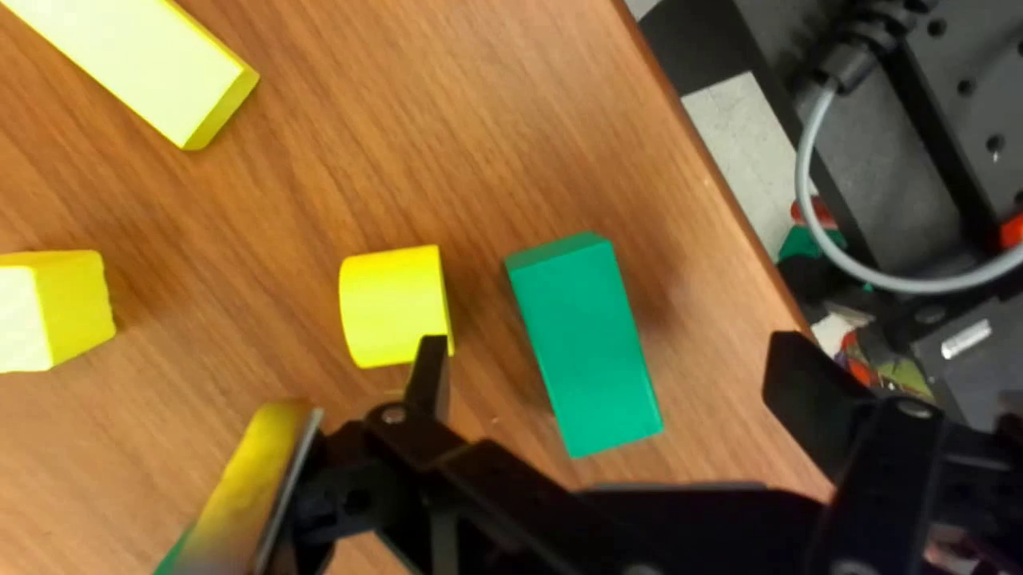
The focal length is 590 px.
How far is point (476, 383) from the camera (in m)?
0.210
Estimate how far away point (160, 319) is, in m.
0.202
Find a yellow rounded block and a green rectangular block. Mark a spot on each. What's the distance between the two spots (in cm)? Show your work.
Yellow rounded block: pixel (392, 307), depth ~ 18.0 cm
Green rectangular block: pixel (587, 350), depth ~ 17.6 cm
Offset across the image ~ 6.1 cm
Depth offset = 18.0 - 17.6 = 0.4 cm
Distance = sqrt(offset across the image**2 + depth offset**2) = sqrt(6.1**2 + 0.4**2) = 6.1 cm
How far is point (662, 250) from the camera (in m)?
0.204
